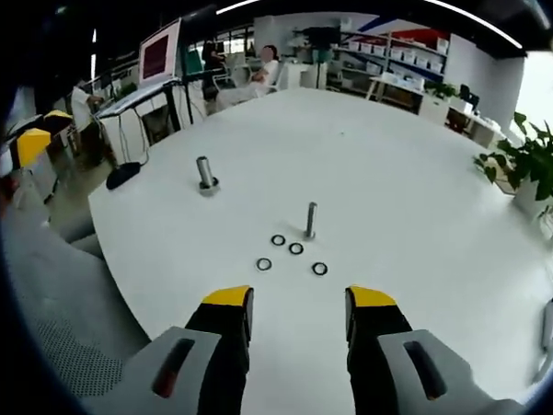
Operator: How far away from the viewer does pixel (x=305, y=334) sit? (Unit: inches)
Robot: About 6.3 in.
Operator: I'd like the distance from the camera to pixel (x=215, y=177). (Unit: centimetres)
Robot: Pixel (x=215, y=177) sits about 35.1 cm away.
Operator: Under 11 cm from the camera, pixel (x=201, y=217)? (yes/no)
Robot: No.
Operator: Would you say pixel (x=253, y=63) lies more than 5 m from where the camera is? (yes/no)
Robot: No.
